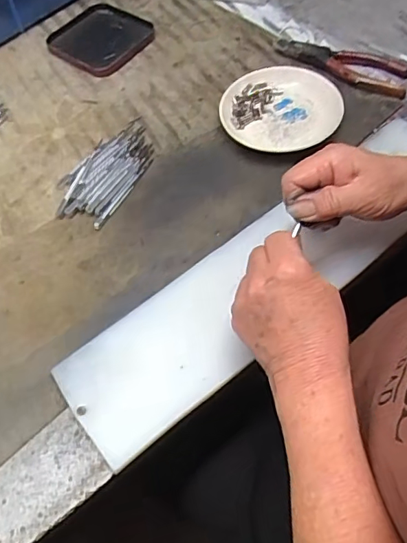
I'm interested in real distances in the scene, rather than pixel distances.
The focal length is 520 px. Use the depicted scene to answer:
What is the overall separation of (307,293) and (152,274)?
168mm

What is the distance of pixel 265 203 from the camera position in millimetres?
465

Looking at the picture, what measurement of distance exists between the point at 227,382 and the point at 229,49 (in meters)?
0.383

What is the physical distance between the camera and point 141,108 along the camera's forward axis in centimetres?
54.6

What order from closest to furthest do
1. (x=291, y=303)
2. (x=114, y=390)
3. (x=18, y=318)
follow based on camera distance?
(x=291, y=303)
(x=114, y=390)
(x=18, y=318)

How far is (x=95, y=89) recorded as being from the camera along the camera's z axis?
22.19 inches

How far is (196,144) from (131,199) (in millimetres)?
90

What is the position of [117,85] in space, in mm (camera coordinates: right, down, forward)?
(-95, -203, 564)

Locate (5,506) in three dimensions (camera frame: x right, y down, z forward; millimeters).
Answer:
(-137, 162, 353)

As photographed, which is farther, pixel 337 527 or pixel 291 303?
pixel 291 303

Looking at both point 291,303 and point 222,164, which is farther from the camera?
point 222,164

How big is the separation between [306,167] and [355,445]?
18.9 centimetres

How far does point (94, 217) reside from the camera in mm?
474

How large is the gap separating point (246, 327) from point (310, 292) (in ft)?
0.170

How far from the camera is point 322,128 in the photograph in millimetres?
500

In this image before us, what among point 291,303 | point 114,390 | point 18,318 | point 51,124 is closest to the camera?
point 291,303

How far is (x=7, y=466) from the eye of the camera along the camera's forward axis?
36.6cm

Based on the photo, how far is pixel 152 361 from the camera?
392 mm

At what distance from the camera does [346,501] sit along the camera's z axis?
0.928 feet

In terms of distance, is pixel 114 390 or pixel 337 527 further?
pixel 114 390

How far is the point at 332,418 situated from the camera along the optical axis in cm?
29.8

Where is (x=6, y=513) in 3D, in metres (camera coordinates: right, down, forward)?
(-0.135, 0.165, 0.351)

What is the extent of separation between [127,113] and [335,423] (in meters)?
0.388
